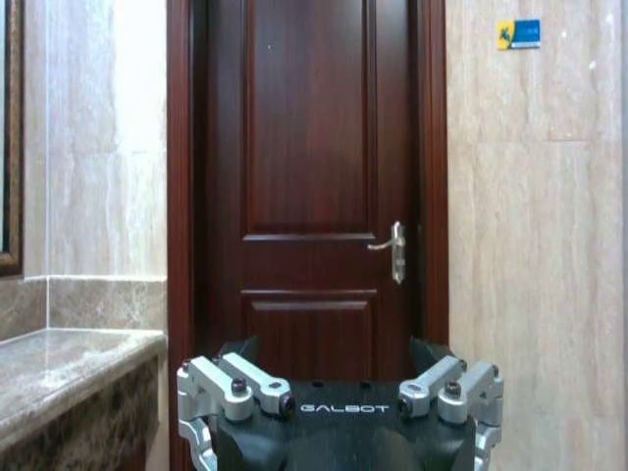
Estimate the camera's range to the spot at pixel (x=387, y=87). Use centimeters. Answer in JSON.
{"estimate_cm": 105.8}
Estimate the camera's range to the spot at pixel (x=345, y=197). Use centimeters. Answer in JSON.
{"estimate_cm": 105.4}
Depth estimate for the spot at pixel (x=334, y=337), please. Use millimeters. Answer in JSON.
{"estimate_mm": 1043}
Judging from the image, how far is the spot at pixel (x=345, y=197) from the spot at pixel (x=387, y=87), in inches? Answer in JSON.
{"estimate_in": 12.1}
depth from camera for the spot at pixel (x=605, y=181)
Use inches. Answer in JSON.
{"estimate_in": 36.8}
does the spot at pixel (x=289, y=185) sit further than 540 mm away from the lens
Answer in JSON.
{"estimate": true}
